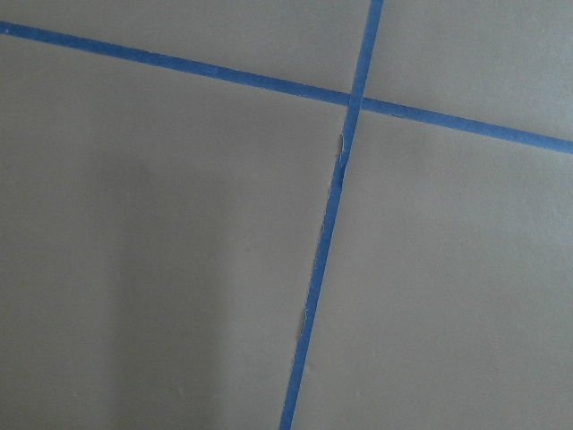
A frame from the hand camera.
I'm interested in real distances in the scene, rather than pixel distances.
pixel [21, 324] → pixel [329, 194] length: 283 millimetres
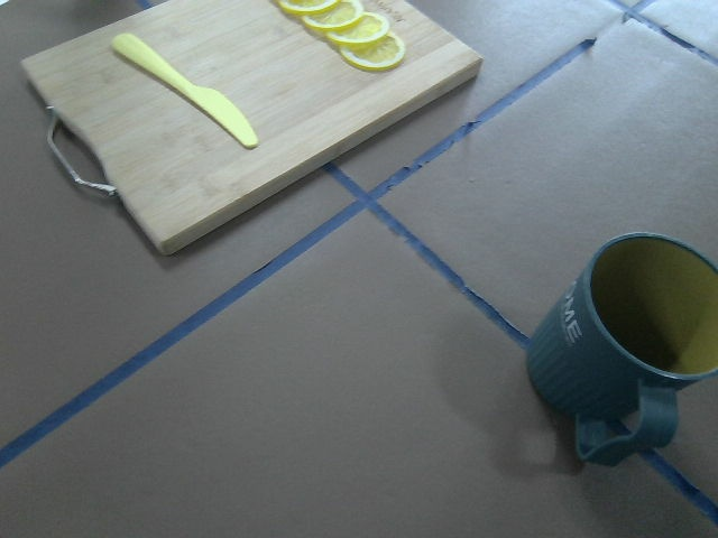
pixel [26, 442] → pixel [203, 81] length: 295 millimetres
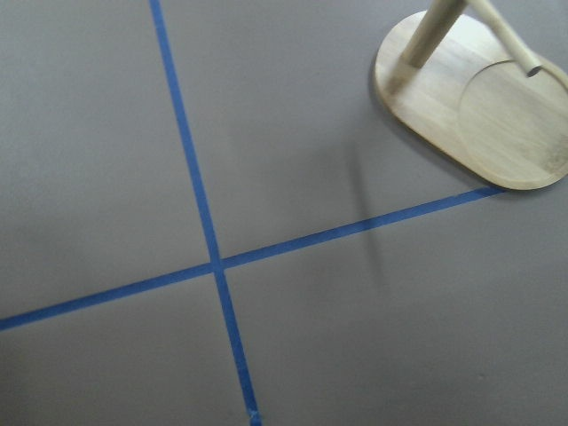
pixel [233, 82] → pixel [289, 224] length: 149 millimetres
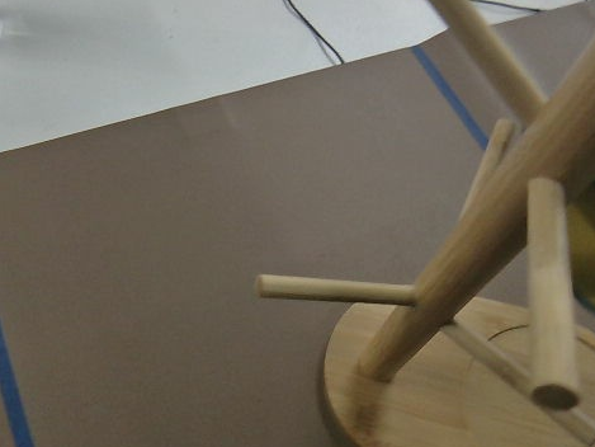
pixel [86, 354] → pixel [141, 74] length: 379 millimetres
